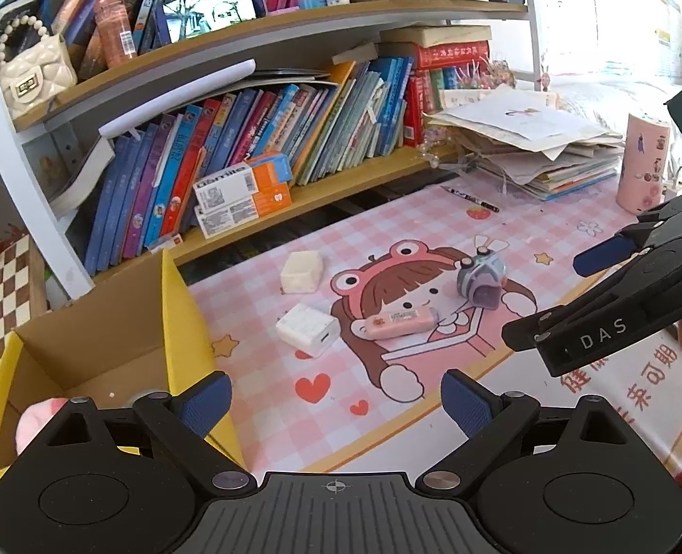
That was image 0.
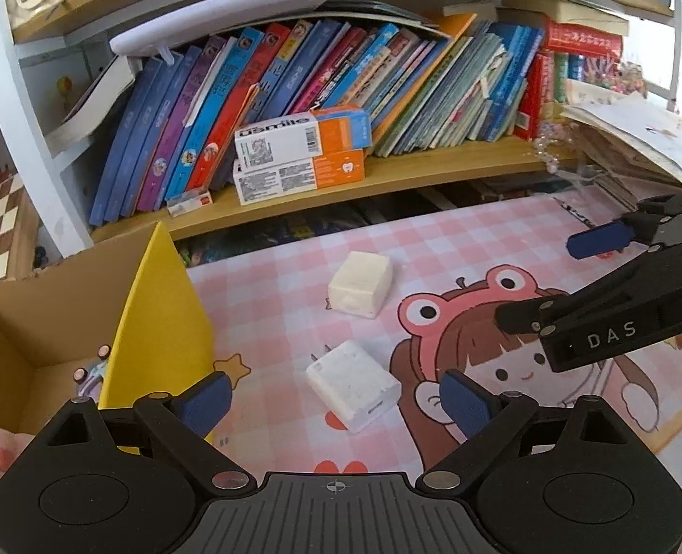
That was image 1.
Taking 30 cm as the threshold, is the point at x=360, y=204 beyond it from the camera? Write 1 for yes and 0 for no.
1
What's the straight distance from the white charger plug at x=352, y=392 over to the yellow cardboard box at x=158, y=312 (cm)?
13.0
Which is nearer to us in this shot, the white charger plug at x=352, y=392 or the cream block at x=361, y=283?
white charger plug
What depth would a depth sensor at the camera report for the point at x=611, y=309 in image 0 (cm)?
11.0
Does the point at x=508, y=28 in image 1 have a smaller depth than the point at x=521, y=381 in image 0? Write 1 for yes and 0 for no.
0
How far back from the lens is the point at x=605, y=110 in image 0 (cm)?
86.2
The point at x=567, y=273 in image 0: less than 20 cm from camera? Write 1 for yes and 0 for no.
0
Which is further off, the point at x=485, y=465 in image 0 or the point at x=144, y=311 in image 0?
point at x=144, y=311 in image 0
